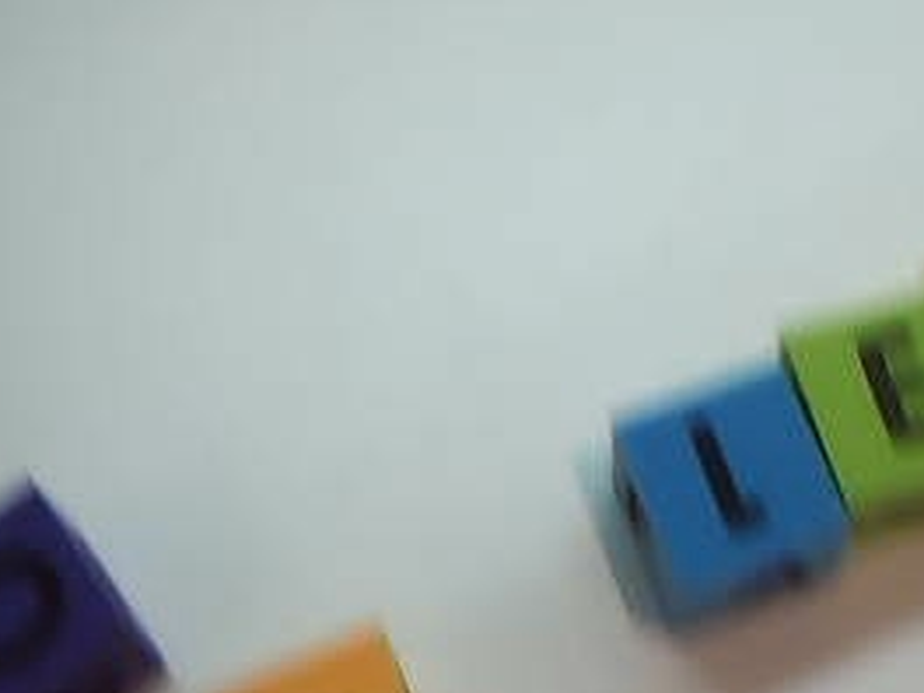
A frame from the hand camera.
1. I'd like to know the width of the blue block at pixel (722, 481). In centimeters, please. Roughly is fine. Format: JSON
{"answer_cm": 5}
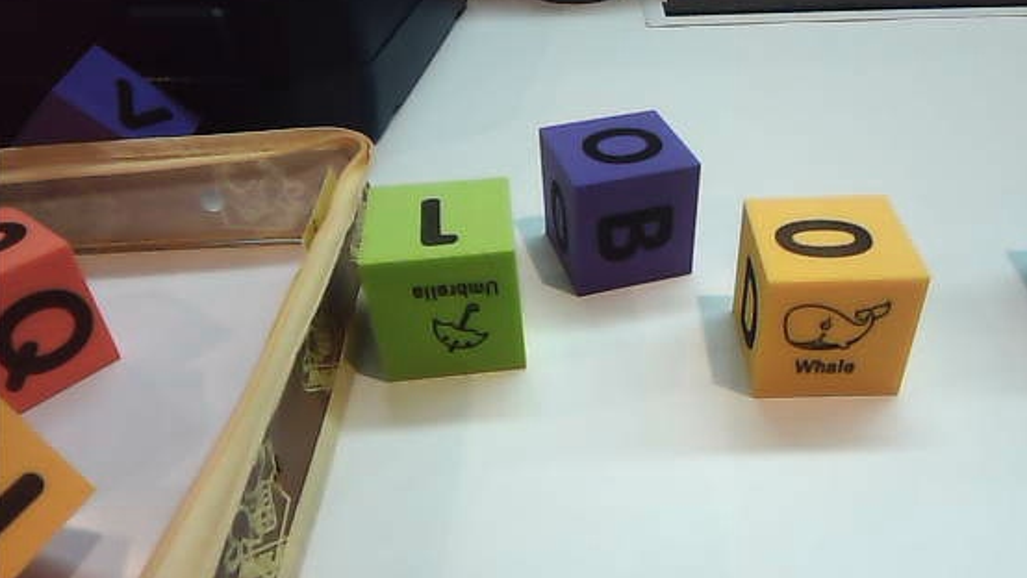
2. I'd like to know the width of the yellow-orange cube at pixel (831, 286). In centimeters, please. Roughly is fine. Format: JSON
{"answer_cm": 7}
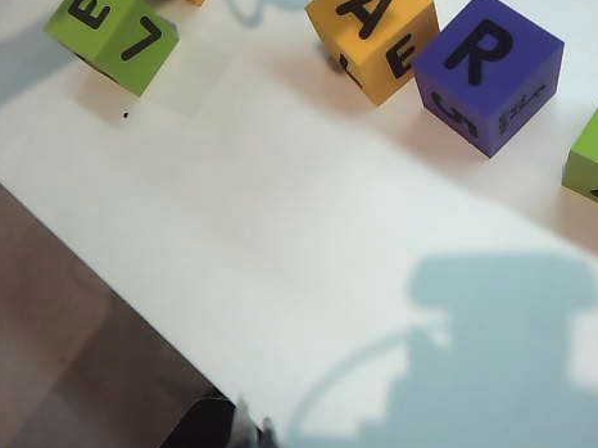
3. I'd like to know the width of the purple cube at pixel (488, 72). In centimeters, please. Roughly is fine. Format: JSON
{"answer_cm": 6}
